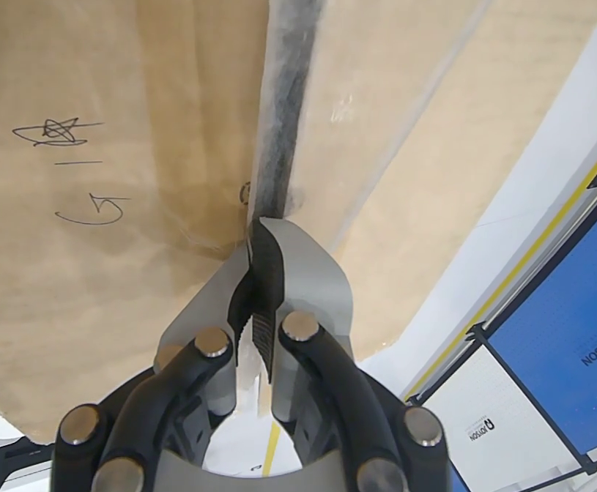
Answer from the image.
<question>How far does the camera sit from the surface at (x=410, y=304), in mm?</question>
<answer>approx. 222 mm</answer>
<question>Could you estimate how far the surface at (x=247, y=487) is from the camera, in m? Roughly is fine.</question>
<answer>approx. 0.06 m</answer>
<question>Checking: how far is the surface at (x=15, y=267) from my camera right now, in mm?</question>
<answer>approx. 98 mm</answer>
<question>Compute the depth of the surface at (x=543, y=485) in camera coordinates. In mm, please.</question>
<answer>approx. 2562 mm</answer>
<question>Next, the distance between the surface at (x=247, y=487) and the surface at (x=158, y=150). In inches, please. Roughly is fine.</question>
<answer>approx. 3 in</answer>
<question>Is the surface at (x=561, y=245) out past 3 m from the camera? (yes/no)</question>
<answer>no</answer>
